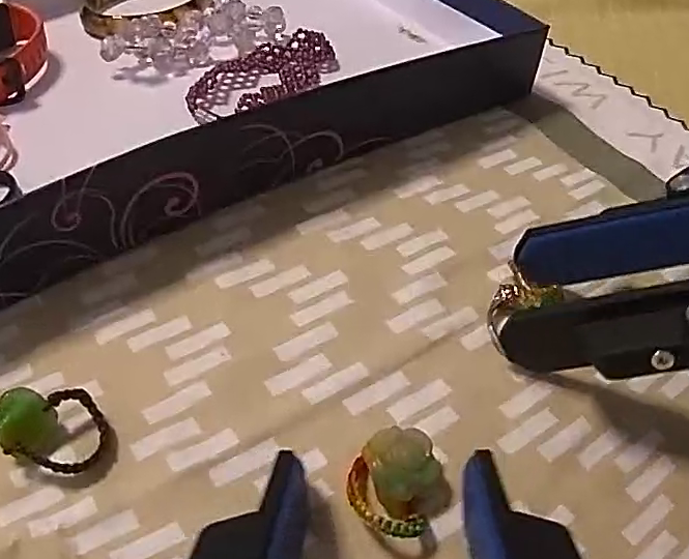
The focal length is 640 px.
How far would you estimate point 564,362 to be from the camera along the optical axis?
14.3 centimetres

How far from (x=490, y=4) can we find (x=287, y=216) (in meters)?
0.135

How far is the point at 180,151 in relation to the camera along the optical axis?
0.160m

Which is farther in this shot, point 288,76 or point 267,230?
point 288,76

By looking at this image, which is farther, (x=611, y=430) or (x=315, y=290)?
(x=315, y=290)

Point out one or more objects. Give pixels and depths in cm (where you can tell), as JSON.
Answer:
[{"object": "dark tray", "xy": [127, 202], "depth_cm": 16.0}, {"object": "maroon beaded bracelet", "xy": [262, 79]}, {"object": "patterned tablecloth", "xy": [270, 305], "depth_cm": 16.3}, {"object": "pale green flower ring", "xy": [397, 471]}, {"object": "green stone ring", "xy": [44, 429]}]

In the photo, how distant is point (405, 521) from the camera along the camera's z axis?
12.4 cm

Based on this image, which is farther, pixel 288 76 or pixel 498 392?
pixel 288 76

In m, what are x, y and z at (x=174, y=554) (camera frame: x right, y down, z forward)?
(-0.035, 0.055, 0.117)

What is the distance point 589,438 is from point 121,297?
0.123 m

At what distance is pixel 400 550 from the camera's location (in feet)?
0.396

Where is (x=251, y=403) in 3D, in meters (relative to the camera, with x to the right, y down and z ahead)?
(-0.021, 0.028, 0.142)

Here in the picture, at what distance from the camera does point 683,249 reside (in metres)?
0.147

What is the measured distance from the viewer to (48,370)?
14.4 cm

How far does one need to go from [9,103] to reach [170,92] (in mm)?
65

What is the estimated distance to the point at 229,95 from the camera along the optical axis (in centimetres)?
22.5

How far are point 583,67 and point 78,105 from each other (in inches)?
8.63

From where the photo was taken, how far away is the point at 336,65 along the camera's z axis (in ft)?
0.809
